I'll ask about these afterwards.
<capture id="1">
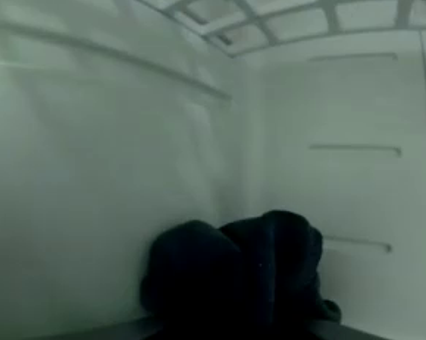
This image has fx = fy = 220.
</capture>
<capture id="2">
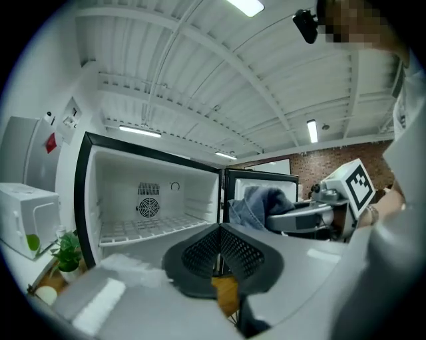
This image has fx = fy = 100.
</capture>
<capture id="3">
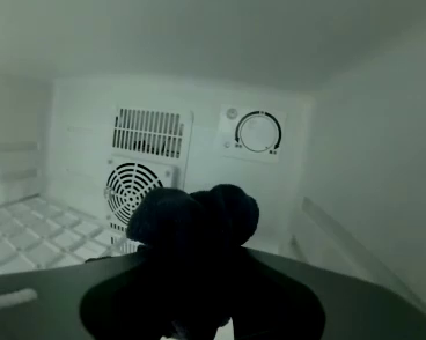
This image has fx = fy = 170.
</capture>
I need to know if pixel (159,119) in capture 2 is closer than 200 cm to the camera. no
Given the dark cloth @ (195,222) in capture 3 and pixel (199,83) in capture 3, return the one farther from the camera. pixel (199,83) in capture 3
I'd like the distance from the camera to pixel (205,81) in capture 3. 16.1 cm
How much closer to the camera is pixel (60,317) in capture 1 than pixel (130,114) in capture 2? 198.5 cm
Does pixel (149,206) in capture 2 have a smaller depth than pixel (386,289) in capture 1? no
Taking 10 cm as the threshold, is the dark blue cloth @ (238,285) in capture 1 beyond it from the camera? no
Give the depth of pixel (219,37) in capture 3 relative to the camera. 9.1 cm
